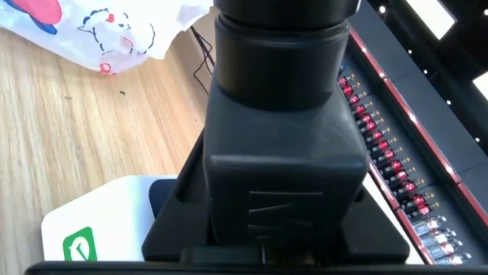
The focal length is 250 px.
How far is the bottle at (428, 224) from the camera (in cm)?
156.1
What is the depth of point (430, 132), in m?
1.632
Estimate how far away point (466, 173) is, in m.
1.545
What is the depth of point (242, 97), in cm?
6.4
